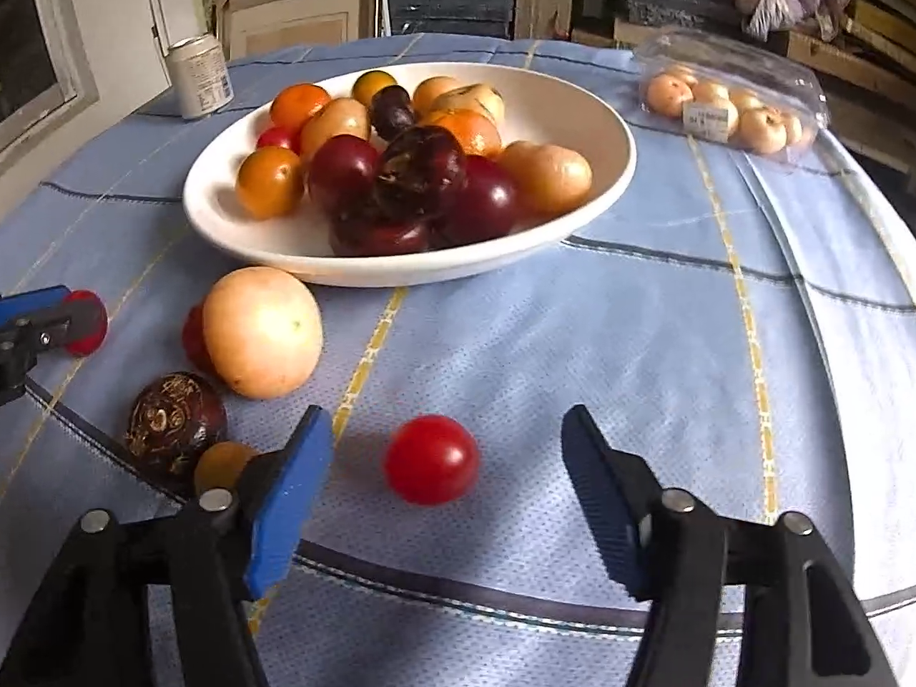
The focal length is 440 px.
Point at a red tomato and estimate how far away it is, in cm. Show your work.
Position in the image: (434, 457)
Edge pixels: (387, 448), (477, 473)
Size in the image = √((477 - 387)² + (473 - 448)²) = 93 px
Physical size ≈ 2.6 cm
Depth = focal length × physical size / size in the image = 440 × 2.6 / 93 = 12.3 cm
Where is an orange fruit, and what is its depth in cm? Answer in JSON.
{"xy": [299, 101], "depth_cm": 25.6}
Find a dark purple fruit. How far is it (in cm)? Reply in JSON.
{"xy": [422, 163], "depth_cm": 15.4}
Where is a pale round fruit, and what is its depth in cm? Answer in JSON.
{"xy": [263, 331], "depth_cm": 13.3}
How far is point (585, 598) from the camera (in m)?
0.102
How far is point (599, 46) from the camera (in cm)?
104.1
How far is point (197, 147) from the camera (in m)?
0.336
